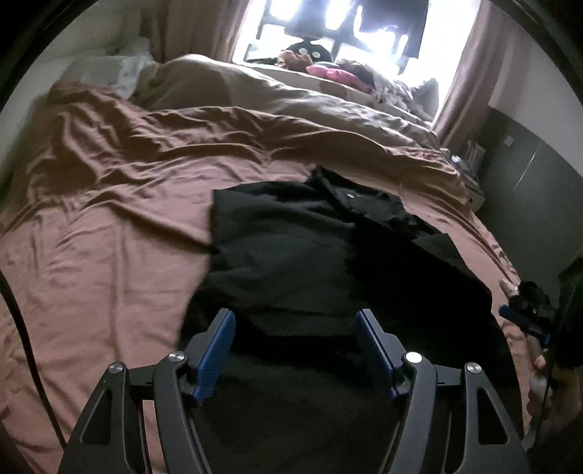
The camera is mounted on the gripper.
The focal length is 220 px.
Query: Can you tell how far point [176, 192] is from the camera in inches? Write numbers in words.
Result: Fourteen inches
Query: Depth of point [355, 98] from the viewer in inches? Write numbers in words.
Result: Forty-six inches
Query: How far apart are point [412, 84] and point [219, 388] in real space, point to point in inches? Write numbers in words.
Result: Eighty-eight inches
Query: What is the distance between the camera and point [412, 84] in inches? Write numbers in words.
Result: Fifty-one inches
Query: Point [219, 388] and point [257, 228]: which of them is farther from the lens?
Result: Point [257, 228]
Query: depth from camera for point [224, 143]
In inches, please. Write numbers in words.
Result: Twenty inches
